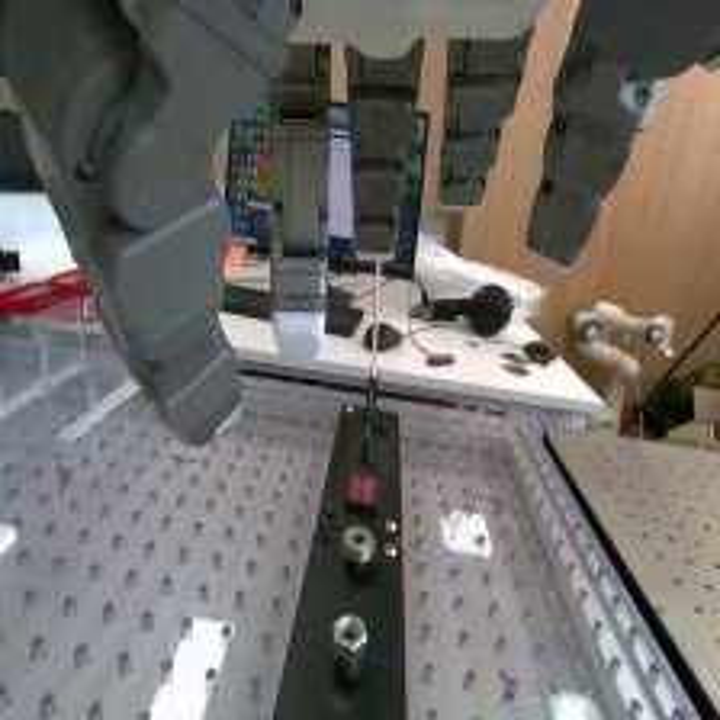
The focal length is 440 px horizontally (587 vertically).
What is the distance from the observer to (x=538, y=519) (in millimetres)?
402

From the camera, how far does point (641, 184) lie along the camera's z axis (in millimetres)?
2699

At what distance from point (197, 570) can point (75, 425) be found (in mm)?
213

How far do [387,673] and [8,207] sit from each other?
4.316ft

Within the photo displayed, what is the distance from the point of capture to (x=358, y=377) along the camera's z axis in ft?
2.88

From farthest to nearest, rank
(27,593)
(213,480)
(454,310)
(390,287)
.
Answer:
(390,287) > (454,310) > (213,480) > (27,593)

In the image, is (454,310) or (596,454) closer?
(596,454)

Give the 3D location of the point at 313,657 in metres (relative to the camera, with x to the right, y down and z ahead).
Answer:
(-0.029, 0.128, 0.250)

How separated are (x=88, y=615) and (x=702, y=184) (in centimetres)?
344.4

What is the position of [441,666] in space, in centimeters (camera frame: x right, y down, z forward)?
(4.7, 14.0, 26.4)

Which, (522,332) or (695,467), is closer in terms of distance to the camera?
(695,467)

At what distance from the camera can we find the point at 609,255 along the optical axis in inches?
109.55

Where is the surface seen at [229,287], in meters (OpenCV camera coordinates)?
(-0.357, -0.142, 1.167)

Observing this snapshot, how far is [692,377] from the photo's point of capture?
115.34 inches

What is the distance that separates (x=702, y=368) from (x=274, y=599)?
3.51 metres

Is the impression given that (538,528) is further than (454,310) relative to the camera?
No

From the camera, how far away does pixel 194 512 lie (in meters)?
0.35

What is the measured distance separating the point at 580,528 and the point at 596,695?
0.15 metres

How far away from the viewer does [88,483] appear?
362 millimetres

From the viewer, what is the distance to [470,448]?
495mm

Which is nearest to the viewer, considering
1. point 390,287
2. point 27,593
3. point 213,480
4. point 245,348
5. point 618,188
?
point 27,593

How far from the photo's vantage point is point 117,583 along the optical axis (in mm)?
284

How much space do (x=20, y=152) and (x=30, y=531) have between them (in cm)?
118.2
